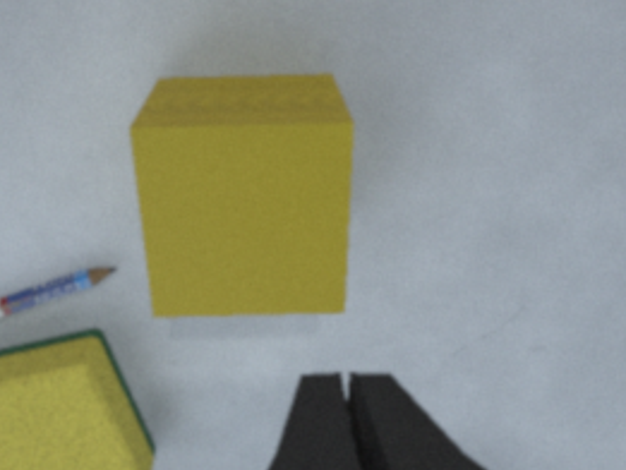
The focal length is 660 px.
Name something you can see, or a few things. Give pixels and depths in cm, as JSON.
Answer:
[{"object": "sponge", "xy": [1, 435], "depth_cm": 25.1}, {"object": "pencil", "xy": [13, 303], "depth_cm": 24.8}, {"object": "block", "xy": [245, 195], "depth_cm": 18.2}]

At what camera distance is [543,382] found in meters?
0.294

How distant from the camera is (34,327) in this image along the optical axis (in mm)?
263

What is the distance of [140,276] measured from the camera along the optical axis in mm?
256

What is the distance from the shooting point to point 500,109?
0.239m

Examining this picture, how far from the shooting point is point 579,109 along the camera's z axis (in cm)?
24.1

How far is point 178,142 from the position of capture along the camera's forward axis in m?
0.174

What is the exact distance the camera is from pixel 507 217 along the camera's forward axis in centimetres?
25.7

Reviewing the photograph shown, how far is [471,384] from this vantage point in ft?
0.957
